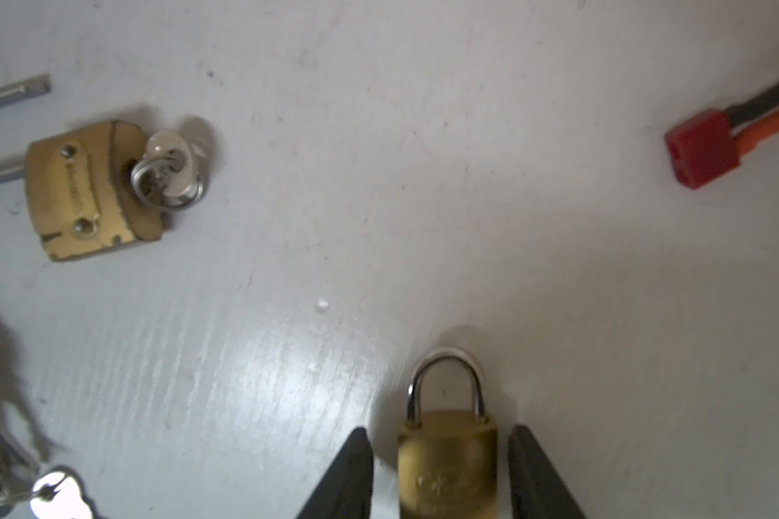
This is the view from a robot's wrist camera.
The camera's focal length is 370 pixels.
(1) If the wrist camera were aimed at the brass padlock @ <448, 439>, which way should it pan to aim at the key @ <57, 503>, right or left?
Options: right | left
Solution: left
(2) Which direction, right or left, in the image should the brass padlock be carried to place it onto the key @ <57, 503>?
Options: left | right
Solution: left
